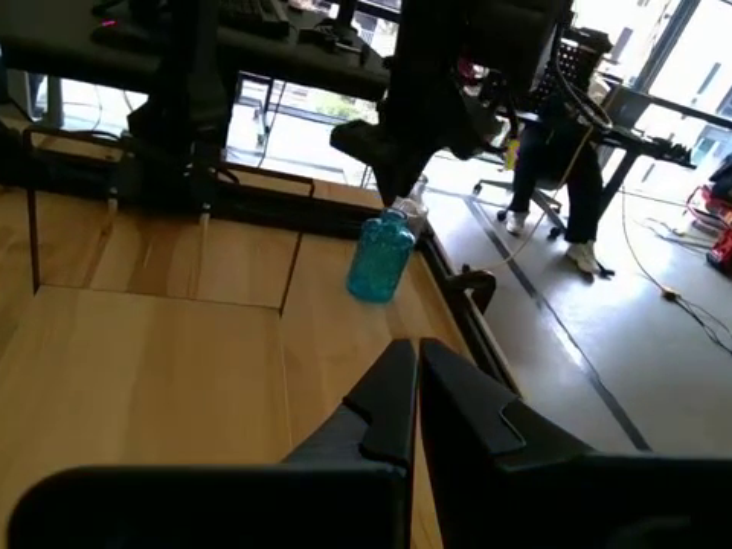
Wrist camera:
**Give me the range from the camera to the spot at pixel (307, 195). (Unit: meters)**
Roughly 0.744 meters from the viewpoint.

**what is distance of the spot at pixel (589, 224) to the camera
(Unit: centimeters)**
It's 323.3 centimeters away.

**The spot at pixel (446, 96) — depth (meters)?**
It's roughly 0.432 meters from the lens.

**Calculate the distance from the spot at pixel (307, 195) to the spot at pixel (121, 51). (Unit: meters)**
0.488 meters

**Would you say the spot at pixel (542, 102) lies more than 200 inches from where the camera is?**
no

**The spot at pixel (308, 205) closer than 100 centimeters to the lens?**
yes

